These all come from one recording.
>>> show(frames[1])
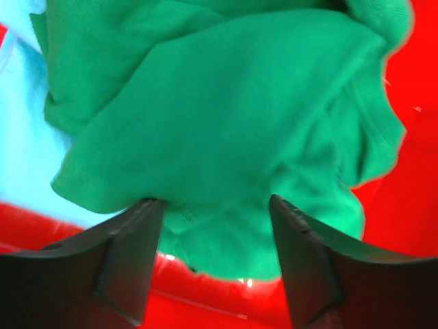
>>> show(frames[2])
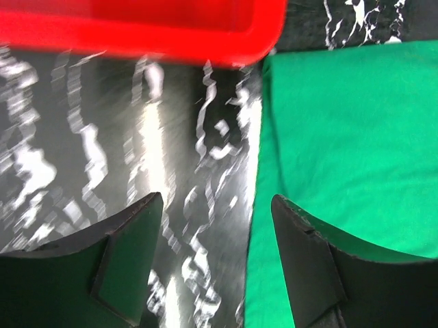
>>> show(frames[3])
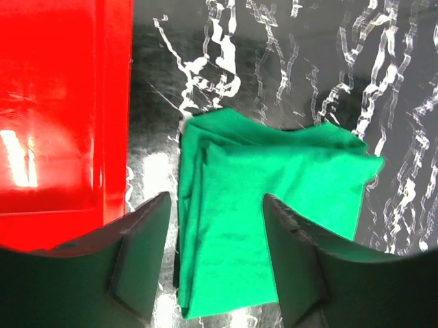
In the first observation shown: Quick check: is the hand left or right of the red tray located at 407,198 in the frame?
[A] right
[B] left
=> B
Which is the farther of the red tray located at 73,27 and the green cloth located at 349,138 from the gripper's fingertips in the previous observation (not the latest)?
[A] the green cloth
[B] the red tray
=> A
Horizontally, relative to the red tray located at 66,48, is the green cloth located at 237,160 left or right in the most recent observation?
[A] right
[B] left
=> A
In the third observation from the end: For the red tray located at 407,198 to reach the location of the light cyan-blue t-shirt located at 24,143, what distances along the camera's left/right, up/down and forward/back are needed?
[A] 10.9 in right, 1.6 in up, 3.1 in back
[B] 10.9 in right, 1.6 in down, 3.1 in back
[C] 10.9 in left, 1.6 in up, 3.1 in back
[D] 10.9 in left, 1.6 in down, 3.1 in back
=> C
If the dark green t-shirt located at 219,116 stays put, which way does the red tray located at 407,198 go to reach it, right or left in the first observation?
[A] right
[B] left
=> B
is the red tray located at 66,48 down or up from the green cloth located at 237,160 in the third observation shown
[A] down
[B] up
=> B
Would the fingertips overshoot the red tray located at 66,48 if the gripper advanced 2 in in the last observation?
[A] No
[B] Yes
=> A
